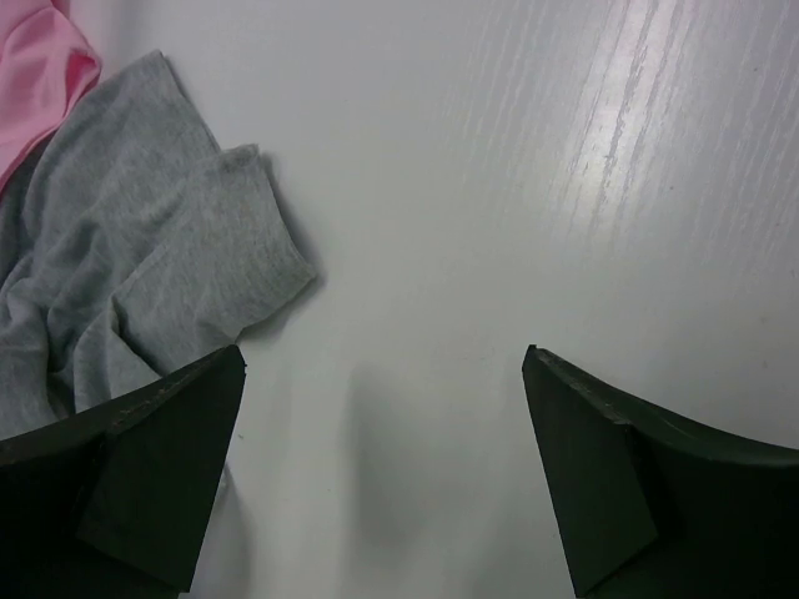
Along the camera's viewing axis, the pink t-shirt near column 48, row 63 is twenty-seven centimetres out.
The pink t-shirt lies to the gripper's left.
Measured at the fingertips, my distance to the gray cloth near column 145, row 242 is sixteen centimetres.
